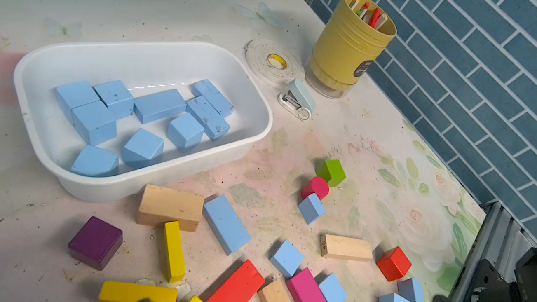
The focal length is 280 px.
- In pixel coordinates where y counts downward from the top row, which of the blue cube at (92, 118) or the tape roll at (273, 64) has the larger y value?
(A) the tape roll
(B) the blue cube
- (B) the blue cube
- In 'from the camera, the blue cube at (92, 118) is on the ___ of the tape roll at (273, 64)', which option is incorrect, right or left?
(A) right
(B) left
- (A) right
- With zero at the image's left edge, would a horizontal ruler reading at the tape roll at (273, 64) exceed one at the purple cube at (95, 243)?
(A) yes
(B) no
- (A) yes
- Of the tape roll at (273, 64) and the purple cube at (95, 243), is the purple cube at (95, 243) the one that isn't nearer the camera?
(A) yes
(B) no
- (B) no
